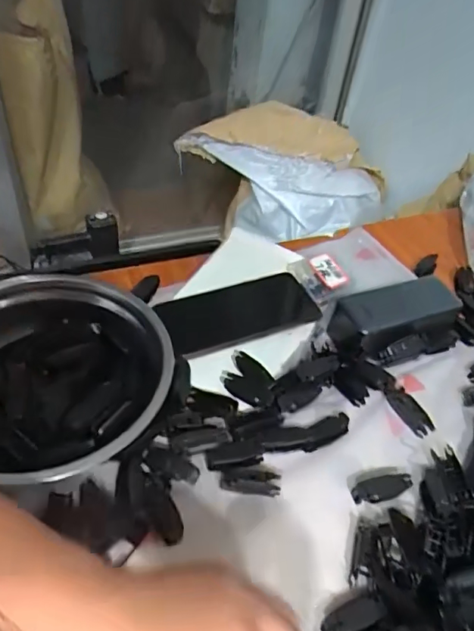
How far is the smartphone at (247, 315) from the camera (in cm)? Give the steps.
Edge pixels: (169, 337), (311, 297)
True size across the view ≈ 15.6 cm
Size in pixels = sqrt((311 - 169)^2 + (337 - 297)^2) = 148 px
Focal length ≈ 490 px
Depth = focal length * true size / size in pixels = 490 * 15.6 / 148 = 51.6 cm
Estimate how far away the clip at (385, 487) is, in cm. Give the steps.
Edge pixels: (352, 496), (412, 481)
True size across the view ≈ 5.1 cm
Size in pixels = sqrt((412 - 352)^2 + (496 - 481)^2) = 62 px
Depth = focal length * true size / size in pixels = 490 * 5.1 / 62 = 40.3 cm
